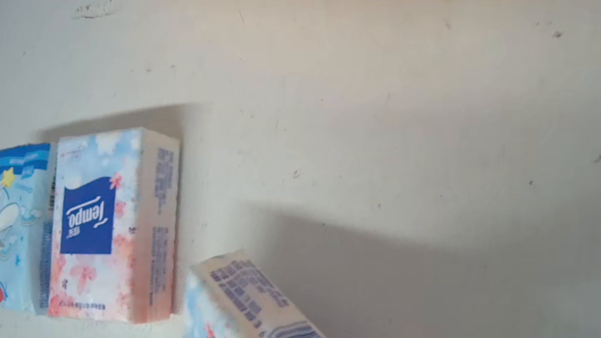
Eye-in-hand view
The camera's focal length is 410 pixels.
Operator: Would a gripper nudging the pale blue pack at (13,228) straight to the image's vertical midline push it right or left?
Robot: Right.
Operator: If this photo were printed as a transparency, would the pale blue pack at (13,228) appear on the right or left when viewed face-up?
Robot: Left.
